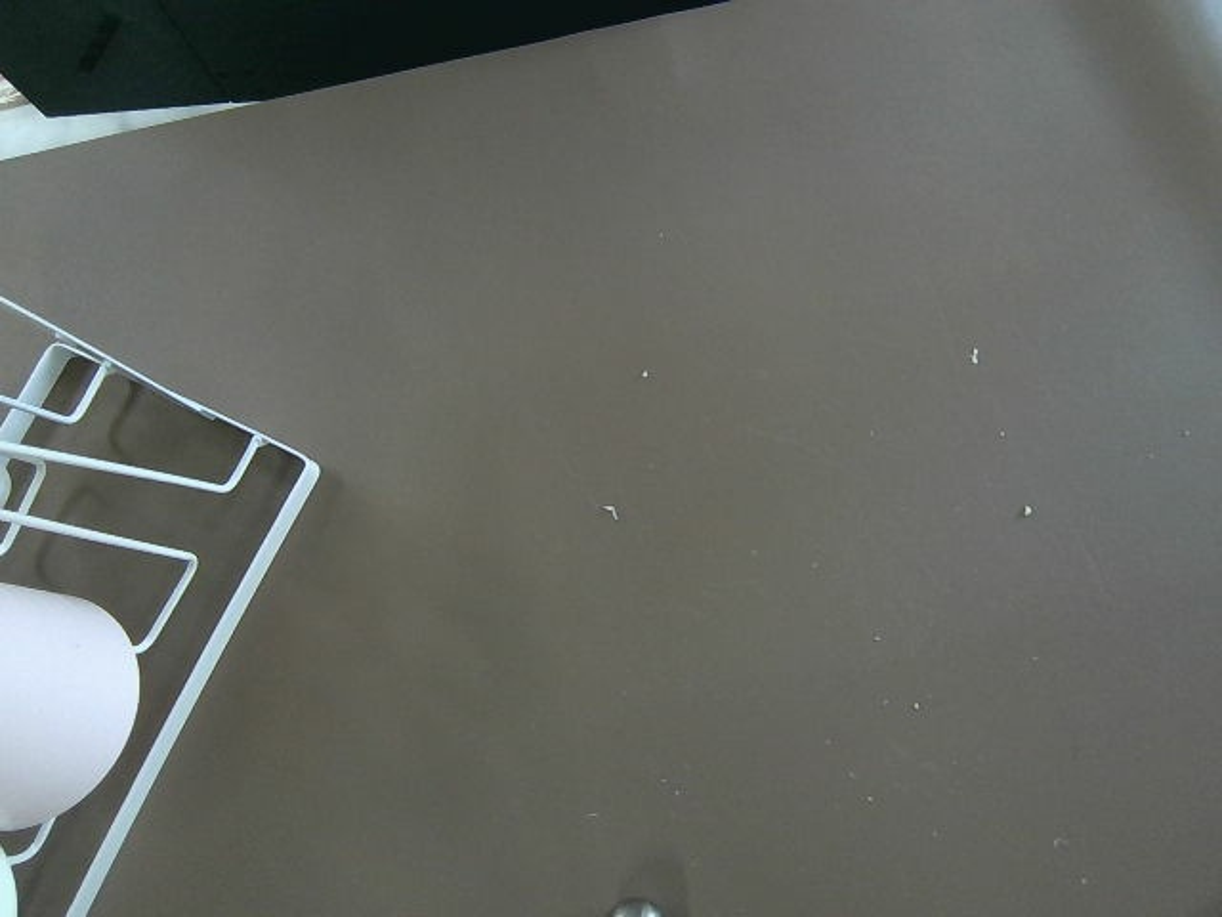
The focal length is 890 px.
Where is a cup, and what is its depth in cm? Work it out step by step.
Pixel: (69, 673)
Edge pixels: (69, 597), (69, 807)
Span in the image = 807 - 597 = 210 px
Physical span ≈ 6.6 cm
Distance = focal length * physical span / span in the image = 890 * 6.6 / 210 = 28.0 cm
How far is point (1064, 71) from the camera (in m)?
0.425
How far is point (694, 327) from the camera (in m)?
0.402
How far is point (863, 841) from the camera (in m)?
0.354
